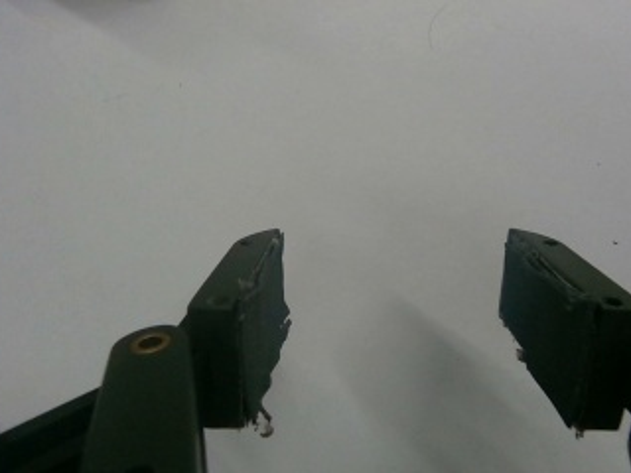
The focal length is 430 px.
### Range to point (351, 40)?
A) 23 cm
B) 6 cm
C) 12 cm
A) 23 cm

### Is distance camera to point (215, 146) smaller than 10 cm?
A) No
B) Yes
A) No

### How far is point (436, 253) from where the picture was taken?
A) 8 cm
B) 26 cm
C) 4 cm
D) 14 cm
D) 14 cm

### Depth to point (111, 308), please.
A) 27 cm
B) 14 cm
C) 8 cm
D) 49 cm
B) 14 cm

### So which is further, point (0, 34) or point (562, 101)?
A) point (0, 34)
B) point (562, 101)
A) point (0, 34)

